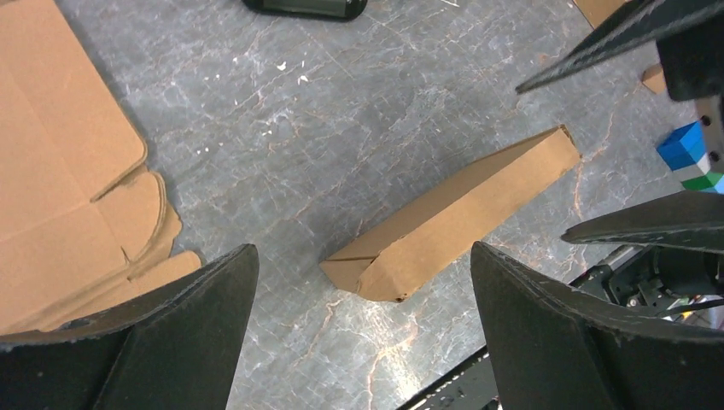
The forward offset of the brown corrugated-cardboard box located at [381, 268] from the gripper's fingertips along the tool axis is 30 millimetres.
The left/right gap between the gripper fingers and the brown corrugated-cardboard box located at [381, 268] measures 10 millimetres right.
